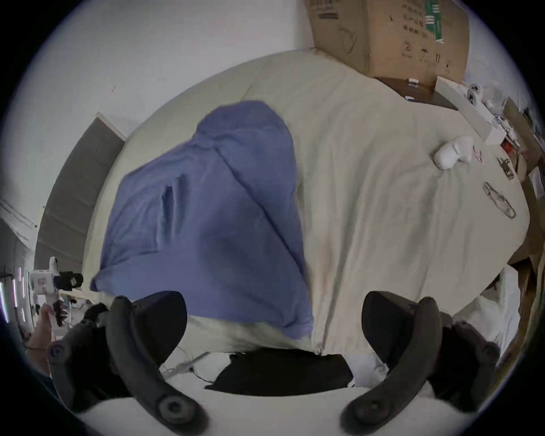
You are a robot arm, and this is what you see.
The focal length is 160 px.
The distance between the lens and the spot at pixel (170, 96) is 70.8 cm.
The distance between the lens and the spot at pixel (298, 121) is 27.6 cm.
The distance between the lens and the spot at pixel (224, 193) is 24.7 cm.
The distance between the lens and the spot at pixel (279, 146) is 26.0 cm.
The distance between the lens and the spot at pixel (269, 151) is 26.0 cm.
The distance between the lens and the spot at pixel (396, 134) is 21.2 cm.
